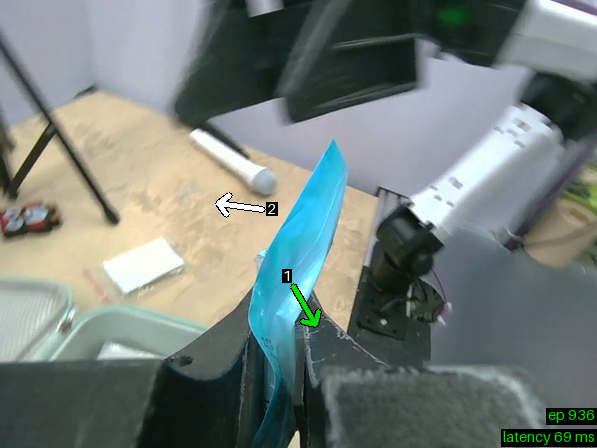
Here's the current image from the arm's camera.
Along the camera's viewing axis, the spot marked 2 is 65.6 cm out.
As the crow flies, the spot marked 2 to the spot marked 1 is 58.6 cm.
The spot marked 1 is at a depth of 9.6 cm.
